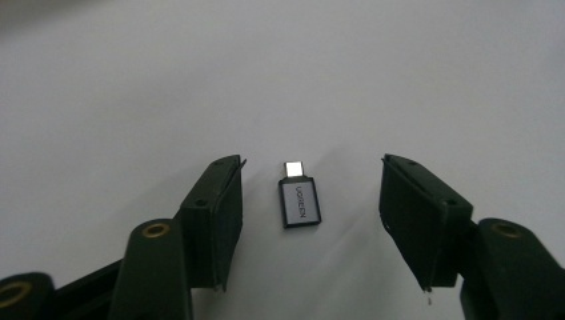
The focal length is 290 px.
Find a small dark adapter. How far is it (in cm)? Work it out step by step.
Position in the image: (297, 187)
Endpoints: (294, 162), (302, 225)
Span in the image = sqrt((302 - 294)^2 + (225 - 162)^2) = 64 px
Physical span: about 2.7 cm
Depth = focal length * physical span / span in the image = 290 * 2.7 / 64 = 12.2 cm
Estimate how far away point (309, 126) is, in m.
0.135
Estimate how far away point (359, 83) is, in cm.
15.0
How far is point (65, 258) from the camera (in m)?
0.099
